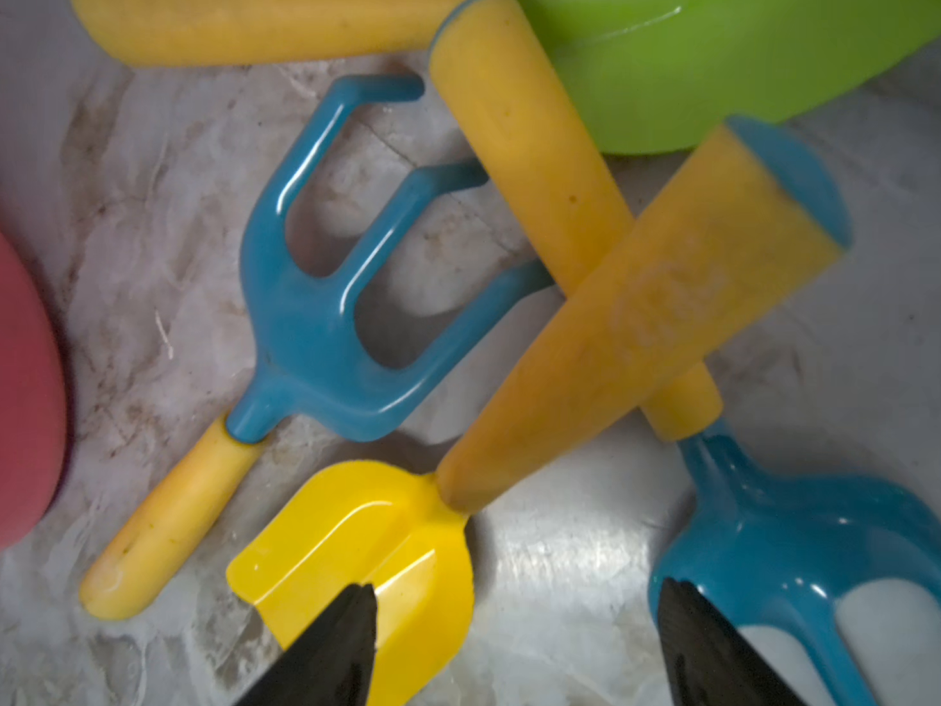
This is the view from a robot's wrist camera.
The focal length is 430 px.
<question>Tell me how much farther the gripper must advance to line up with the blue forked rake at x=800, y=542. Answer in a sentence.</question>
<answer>I'd say 1.4 centimeters.</answer>
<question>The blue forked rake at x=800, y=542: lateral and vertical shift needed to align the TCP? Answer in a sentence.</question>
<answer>Move 6.8 centimeters right and 0.3 centimeters up to align with the blue forked rake at x=800, y=542.</answer>
